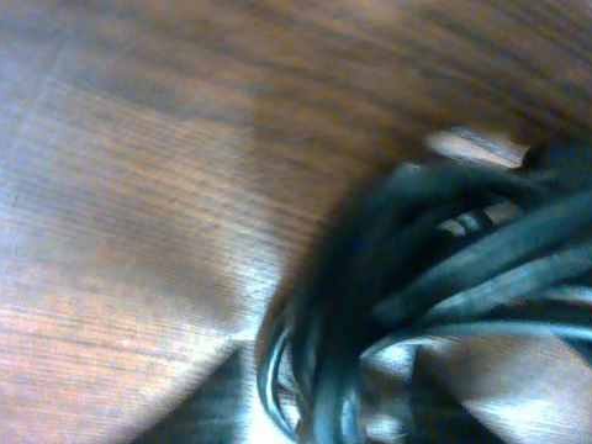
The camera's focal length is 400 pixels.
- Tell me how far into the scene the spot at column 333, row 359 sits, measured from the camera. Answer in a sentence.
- The depth of the spot at column 333, row 359 is 8.8 cm.
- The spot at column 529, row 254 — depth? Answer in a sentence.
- The distance between the lens and the spot at column 529, row 254 is 6.8 cm.
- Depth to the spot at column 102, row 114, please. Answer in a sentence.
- The camera sees the spot at column 102, row 114 at a depth of 7.5 cm.
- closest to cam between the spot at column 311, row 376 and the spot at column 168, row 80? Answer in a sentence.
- For the spot at column 311, row 376 versus the spot at column 168, row 80, closer to the camera is the spot at column 168, row 80.
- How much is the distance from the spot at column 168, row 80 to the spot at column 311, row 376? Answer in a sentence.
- The vector from the spot at column 168, row 80 to the spot at column 311, row 376 has a length of 7.0 cm.
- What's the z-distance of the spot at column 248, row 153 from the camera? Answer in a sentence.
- The z-distance from the camera to the spot at column 248, row 153 is 8.1 cm.
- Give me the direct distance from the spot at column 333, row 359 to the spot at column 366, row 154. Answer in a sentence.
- The spot at column 333, row 359 and the spot at column 366, row 154 sit about 4.5 cm from each other.
